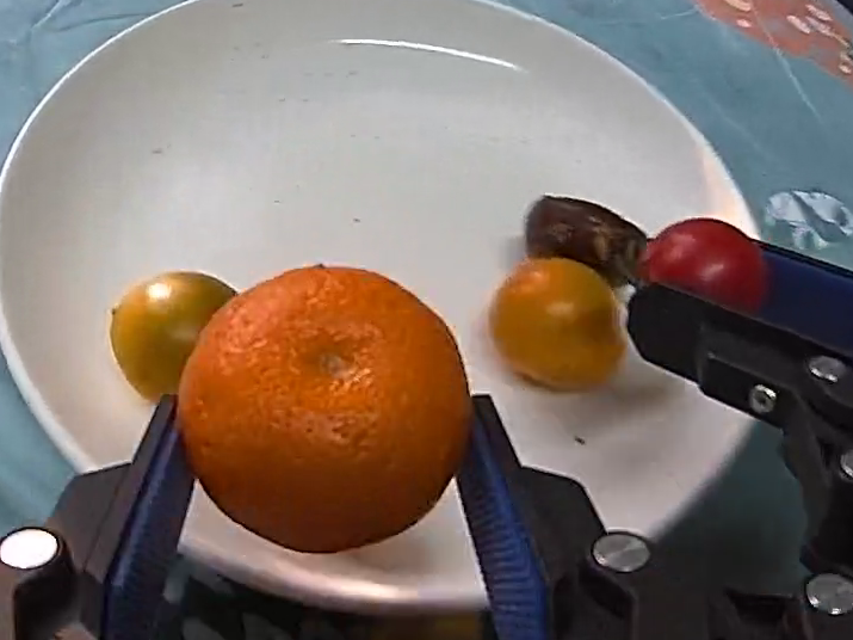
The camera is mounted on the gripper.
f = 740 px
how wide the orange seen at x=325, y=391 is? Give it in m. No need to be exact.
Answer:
0.04 m
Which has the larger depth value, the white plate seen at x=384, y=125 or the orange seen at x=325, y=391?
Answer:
The white plate
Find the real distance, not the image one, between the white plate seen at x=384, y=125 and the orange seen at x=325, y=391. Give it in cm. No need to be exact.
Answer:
20 cm
